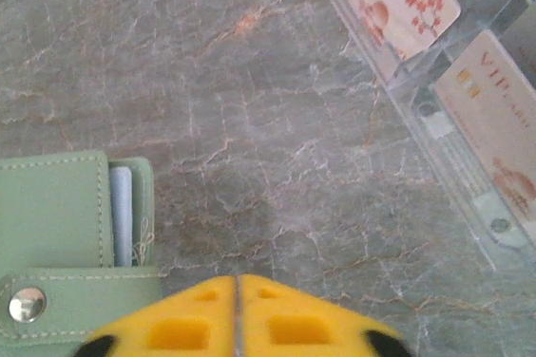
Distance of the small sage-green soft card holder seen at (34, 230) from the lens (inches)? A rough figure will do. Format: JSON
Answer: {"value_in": 5}
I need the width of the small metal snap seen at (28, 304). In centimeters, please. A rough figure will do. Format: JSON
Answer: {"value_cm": 1}
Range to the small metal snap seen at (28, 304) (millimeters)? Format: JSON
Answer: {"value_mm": 114}
